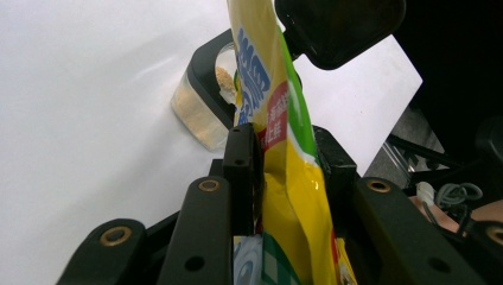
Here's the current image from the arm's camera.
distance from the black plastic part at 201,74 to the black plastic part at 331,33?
Approximately 9.7cm
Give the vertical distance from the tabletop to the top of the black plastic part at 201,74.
Approximately 8.2cm
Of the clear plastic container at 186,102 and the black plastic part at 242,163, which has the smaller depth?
The black plastic part
